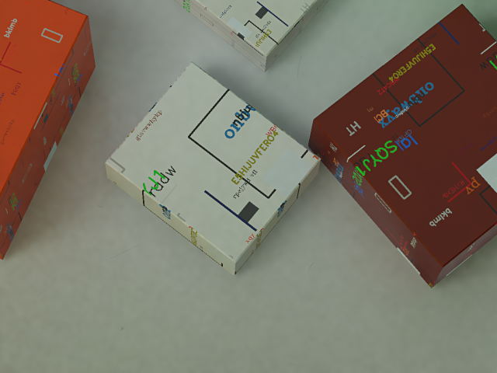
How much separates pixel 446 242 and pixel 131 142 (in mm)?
173

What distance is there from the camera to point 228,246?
93.7cm

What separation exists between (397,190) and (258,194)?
7.3cm

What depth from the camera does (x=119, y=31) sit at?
100.1 cm

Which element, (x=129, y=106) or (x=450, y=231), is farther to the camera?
(x=129, y=106)

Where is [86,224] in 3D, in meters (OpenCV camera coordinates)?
(-0.087, 0.020, 0.969)

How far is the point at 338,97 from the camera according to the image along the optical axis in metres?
0.994

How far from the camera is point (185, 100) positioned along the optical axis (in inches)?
37.77

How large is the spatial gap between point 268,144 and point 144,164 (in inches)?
2.60

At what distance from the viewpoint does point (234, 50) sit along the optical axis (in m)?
1.000

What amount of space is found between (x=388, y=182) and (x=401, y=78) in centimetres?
5.7

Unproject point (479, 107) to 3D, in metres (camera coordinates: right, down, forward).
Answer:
(0.121, -0.041, 0.945)

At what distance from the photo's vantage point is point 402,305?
961 mm

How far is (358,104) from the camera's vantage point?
3.096 feet

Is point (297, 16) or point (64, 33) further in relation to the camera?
point (297, 16)

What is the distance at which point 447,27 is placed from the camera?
37.70 inches

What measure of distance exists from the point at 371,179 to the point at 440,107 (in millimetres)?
54

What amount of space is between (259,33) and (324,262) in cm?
12.8

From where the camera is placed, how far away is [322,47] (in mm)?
1002

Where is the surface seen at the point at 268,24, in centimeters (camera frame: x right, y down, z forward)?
(1.1, -8.8, 97.6)
